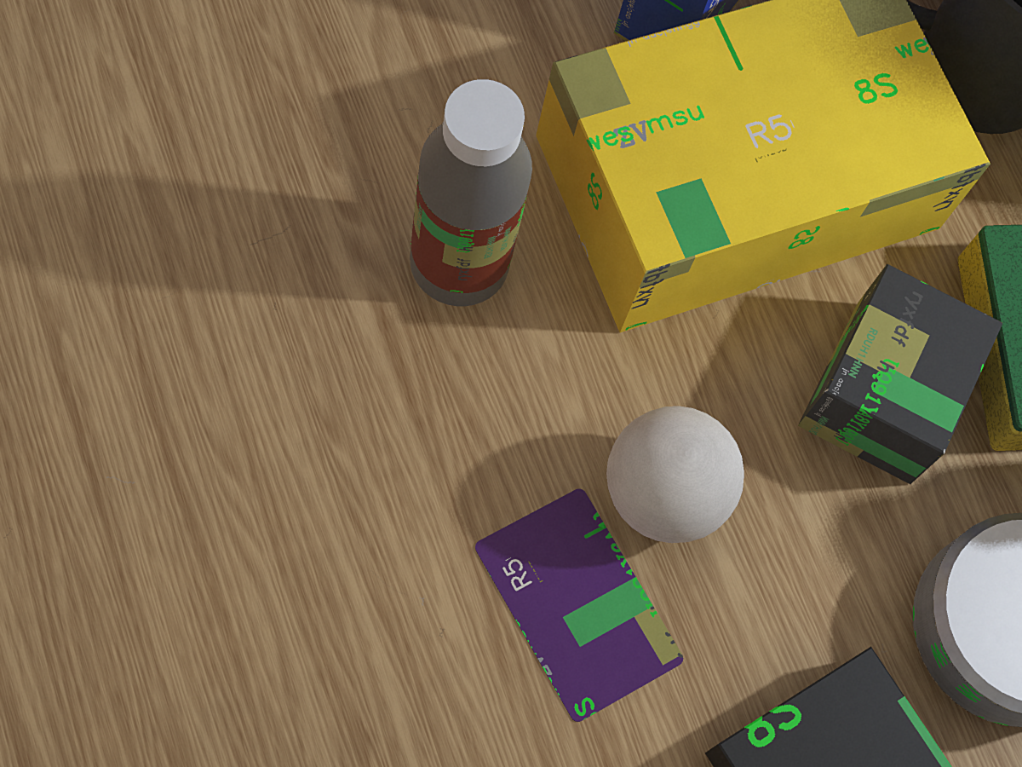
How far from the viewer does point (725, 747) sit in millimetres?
670

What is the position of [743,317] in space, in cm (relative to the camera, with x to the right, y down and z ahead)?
(10.5, -3.0, 76.5)

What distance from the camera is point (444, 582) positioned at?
70.9 cm

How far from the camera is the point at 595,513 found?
0.725 meters

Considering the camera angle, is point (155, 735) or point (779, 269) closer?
point (155, 735)

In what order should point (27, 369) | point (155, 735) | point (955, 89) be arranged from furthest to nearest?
point (955, 89)
point (27, 369)
point (155, 735)

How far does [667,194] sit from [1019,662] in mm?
238

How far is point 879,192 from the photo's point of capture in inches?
28.24

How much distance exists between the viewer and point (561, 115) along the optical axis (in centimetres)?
73.7

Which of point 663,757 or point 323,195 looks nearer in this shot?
point 663,757

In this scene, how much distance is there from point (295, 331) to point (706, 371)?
182 mm

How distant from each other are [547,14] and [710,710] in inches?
13.18

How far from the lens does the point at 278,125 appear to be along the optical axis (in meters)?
0.775

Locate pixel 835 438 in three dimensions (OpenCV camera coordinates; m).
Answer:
(0.142, 0.024, 0.741)

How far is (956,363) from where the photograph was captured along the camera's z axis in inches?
28.23

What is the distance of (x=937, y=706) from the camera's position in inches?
28.03

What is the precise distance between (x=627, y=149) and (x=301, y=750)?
0.280 meters
